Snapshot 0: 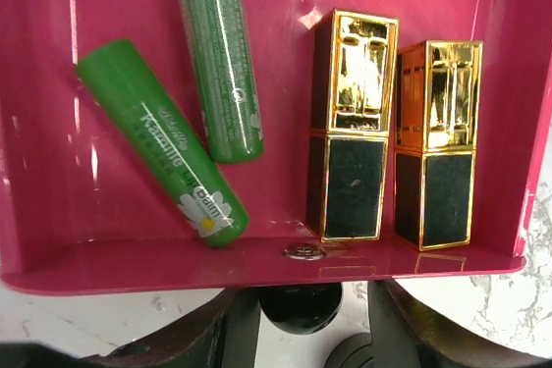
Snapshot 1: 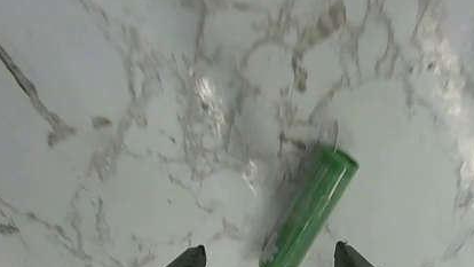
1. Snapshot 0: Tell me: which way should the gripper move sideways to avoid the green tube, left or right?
right
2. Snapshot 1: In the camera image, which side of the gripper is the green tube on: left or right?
right
